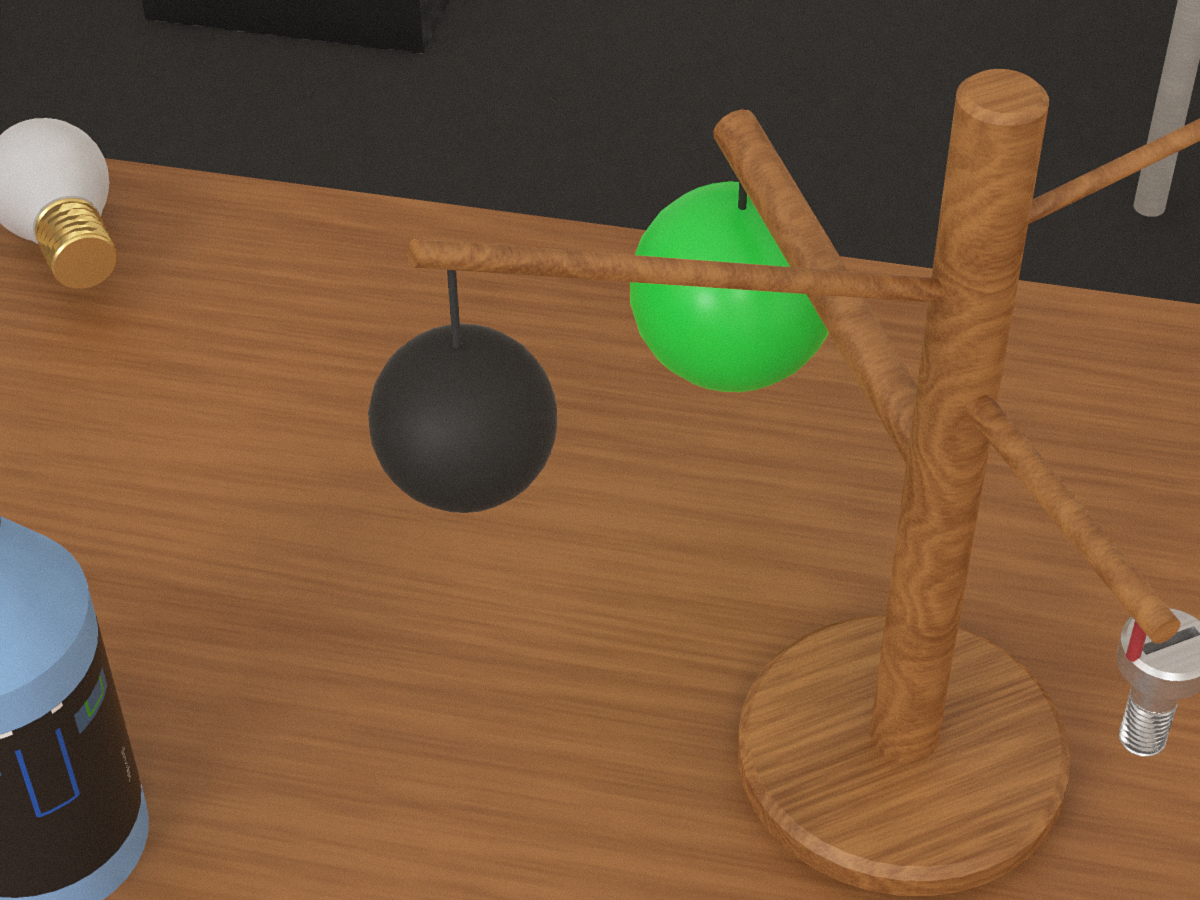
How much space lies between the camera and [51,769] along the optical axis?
0.586 meters

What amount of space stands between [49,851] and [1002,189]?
0.325 metres

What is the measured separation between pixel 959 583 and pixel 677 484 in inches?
6.91

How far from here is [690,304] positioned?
651mm

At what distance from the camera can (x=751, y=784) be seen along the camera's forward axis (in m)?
0.649

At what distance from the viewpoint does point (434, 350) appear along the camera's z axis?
0.470 m

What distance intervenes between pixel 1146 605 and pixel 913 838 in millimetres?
164

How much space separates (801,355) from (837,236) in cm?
126.1

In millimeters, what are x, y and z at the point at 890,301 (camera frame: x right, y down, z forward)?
(112, -57, 823)

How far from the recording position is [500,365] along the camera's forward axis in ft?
1.538

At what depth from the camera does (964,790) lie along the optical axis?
644 mm

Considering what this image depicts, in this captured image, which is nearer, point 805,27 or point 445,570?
point 445,570

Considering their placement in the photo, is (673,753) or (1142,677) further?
(673,753)

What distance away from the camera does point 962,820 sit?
63.6cm

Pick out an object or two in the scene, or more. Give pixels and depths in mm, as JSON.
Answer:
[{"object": "bulb", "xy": [58, 198], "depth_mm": 812}]

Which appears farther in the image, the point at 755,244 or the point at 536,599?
the point at 536,599

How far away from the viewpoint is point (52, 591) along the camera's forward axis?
0.568m

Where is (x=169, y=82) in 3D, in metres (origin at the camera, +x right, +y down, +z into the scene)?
(-0.419, -0.358, 2.080)
